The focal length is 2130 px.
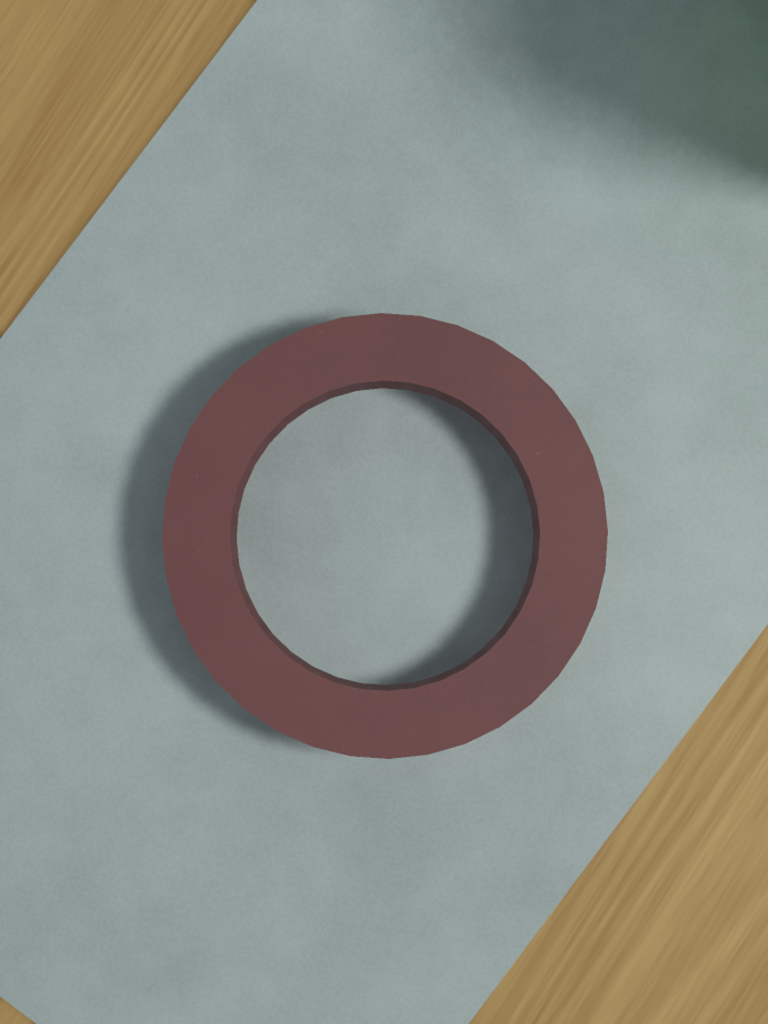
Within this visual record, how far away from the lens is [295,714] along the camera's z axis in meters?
0.521

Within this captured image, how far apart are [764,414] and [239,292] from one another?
5.45 inches

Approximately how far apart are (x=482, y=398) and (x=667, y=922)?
0.143 metres

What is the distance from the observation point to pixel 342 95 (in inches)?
21.58

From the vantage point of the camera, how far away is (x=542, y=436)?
522mm

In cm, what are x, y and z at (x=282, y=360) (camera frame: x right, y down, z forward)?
(-2.5, -3.7, 52.3)

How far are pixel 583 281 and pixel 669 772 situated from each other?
0.128 meters

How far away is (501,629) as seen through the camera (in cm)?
54.3

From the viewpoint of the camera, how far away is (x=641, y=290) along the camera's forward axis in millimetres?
547

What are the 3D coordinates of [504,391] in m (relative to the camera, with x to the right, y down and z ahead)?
(0.030, -0.030, 0.522)

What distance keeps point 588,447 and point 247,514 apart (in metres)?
0.090

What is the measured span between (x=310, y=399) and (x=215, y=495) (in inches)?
1.30

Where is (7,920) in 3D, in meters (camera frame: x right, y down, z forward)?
(-0.096, 0.104, 0.544)

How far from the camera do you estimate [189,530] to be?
52.2 centimetres

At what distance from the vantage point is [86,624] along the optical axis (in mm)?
545

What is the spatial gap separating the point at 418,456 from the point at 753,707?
107 millimetres

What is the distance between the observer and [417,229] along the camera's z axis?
21.55 inches

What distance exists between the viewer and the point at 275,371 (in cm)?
52.3
